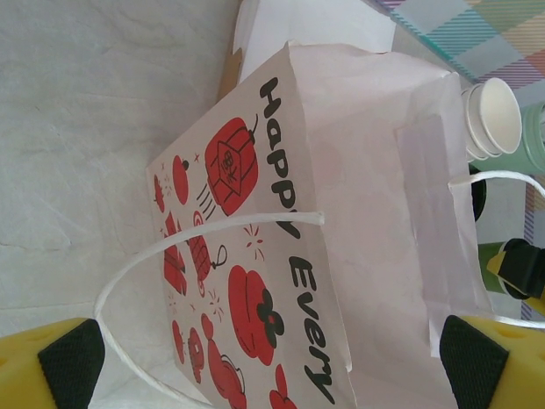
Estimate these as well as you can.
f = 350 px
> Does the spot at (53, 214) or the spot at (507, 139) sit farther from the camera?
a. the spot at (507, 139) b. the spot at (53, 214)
a
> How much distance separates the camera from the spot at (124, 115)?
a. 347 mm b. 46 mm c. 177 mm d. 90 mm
a
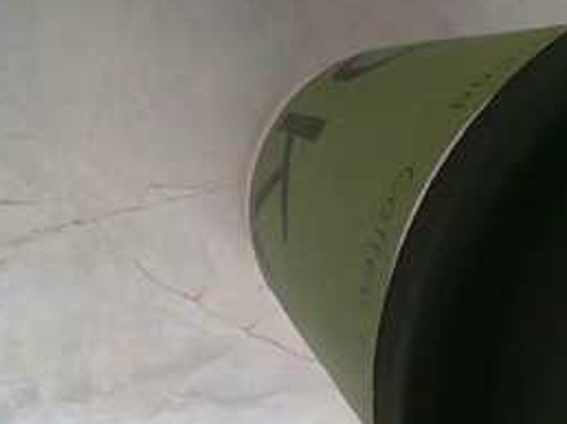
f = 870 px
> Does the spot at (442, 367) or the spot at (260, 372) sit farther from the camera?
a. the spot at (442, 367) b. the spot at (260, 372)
b
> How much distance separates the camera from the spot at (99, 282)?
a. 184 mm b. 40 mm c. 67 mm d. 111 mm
a
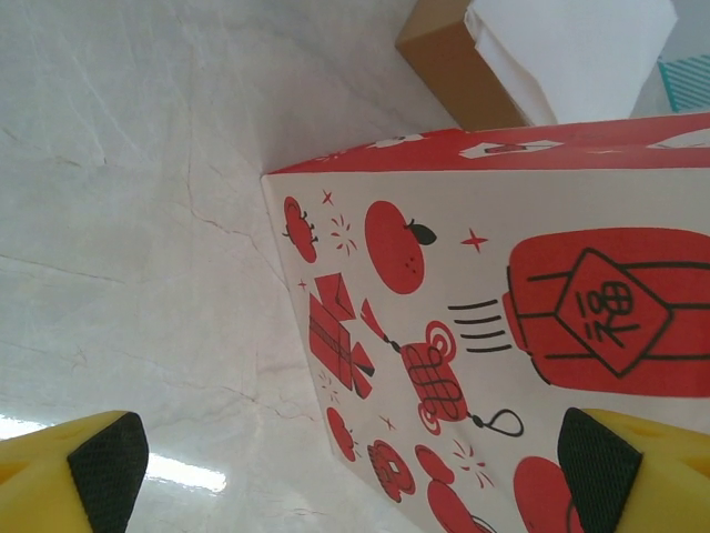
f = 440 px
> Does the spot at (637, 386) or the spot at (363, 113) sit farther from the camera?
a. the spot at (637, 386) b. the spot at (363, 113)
b
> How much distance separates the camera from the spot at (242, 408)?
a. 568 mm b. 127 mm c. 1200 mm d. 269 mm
d
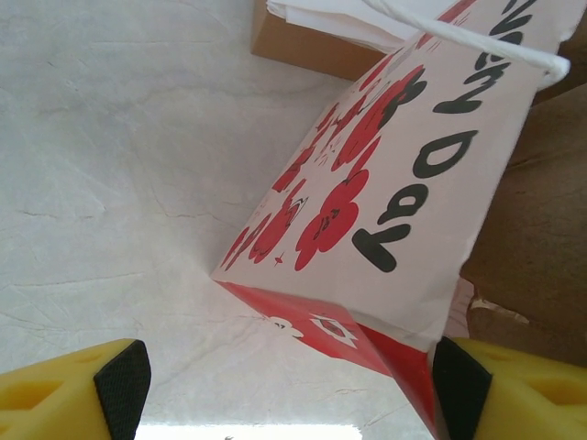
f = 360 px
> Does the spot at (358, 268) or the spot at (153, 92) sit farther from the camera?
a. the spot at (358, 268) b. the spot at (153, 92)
b
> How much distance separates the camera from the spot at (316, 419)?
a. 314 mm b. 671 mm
a
